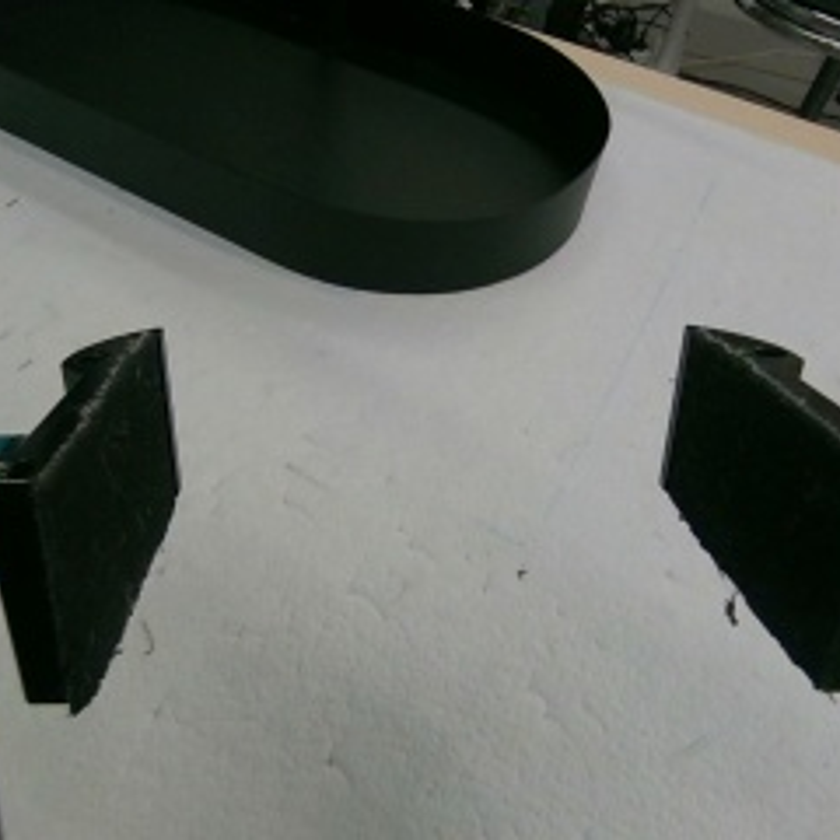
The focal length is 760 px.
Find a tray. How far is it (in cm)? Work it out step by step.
Position in the image: (372, 134)
Edges: (47, 147), (600, 147)
Size in the image = 600 − 47 = 553 px
Real size ≈ 20.6 cm
Depth = focal length × real size ÷ size in the image = 760 × 20.6 ÷ 553 = 28.3 cm
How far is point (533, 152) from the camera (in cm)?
31.0
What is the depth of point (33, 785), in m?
0.148
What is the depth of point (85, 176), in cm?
27.8
